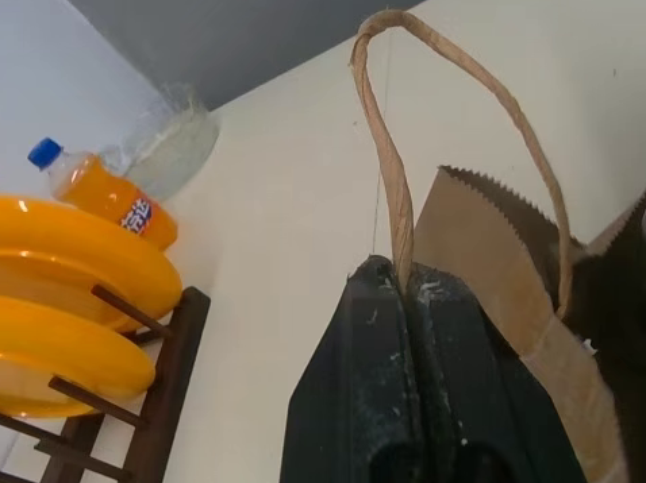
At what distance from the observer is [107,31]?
2.450 feet

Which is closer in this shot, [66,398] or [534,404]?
[534,404]

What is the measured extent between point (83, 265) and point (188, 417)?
0.133 meters

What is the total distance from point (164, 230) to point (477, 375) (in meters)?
0.535

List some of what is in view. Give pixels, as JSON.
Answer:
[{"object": "brown paper bag", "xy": [515, 271]}]

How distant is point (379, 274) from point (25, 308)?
0.936 feet

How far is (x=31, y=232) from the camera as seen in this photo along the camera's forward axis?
353 millimetres

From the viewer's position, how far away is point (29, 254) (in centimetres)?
35.9

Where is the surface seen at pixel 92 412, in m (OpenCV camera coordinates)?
(-0.171, 0.127, 0.406)

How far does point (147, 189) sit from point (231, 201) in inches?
5.48

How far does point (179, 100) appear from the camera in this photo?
686 mm

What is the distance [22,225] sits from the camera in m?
0.351

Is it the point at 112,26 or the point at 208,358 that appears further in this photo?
the point at 112,26

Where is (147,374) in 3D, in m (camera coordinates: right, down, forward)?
(-0.122, 0.094, 0.382)

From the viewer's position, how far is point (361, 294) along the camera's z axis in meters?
0.077

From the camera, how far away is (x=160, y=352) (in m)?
0.432

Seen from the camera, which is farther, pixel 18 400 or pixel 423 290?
pixel 18 400

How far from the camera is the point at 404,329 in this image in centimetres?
7.0
